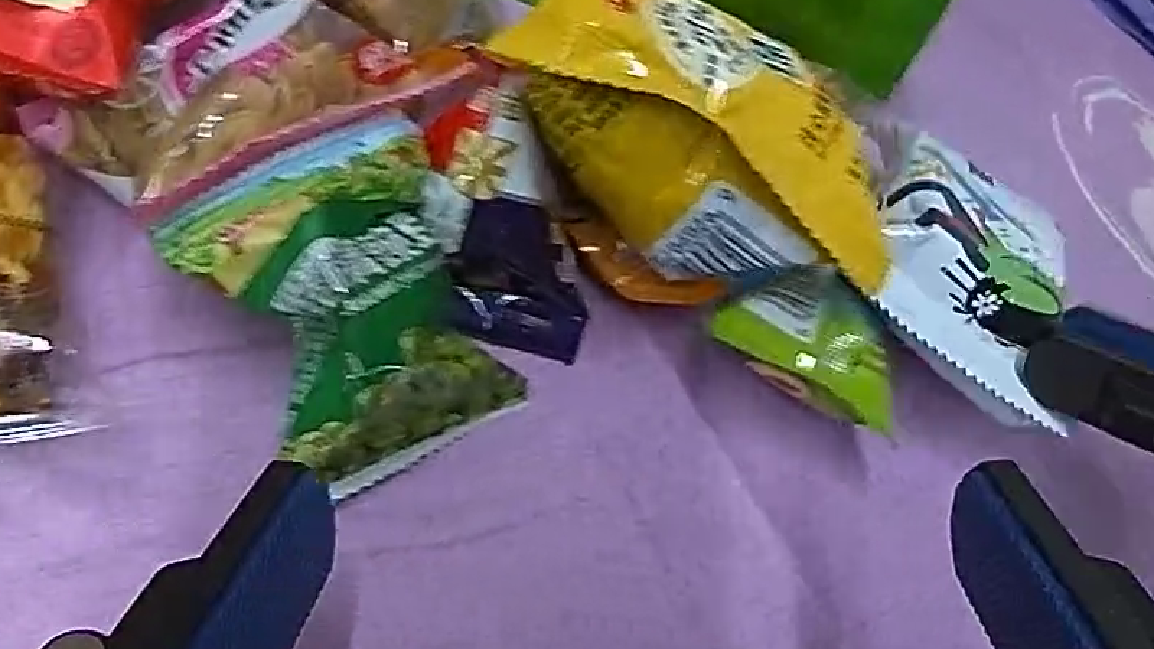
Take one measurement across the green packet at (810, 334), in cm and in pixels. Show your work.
True size ≈ 3.8 cm
Edge pixels: (756, 289), (891, 402)
Apparent size = √((891 − 756)² + (402 − 289)²) = 176 px
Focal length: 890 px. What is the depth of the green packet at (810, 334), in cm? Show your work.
Depth = focal length × true size / apparent size = 890 × 3.8 / 176 = 19.2 cm
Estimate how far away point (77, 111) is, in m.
0.162
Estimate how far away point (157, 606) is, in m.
0.074
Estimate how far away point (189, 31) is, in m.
0.172
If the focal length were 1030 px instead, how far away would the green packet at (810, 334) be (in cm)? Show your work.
Depth = focal length × true size / apparent size = 1030 × 3.8 / 176 = 22.2 cm
